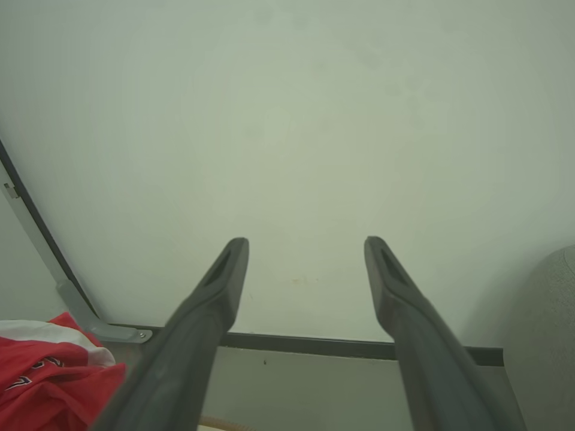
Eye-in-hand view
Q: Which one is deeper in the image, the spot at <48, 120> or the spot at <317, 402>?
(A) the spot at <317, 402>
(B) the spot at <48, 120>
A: (B) the spot at <48, 120>
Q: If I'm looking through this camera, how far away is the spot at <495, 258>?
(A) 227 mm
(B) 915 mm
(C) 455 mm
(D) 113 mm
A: (C) 455 mm
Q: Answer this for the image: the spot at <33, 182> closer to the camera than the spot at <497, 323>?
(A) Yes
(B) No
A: (B) No
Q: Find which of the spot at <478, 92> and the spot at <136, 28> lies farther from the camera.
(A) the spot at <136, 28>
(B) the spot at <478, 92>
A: (A) the spot at <136, 28>
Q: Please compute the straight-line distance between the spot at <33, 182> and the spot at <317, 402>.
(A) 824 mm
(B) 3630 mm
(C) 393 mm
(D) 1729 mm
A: (A) 824 mm
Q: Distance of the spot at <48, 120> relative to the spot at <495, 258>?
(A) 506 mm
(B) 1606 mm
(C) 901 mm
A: (C) 901 mm
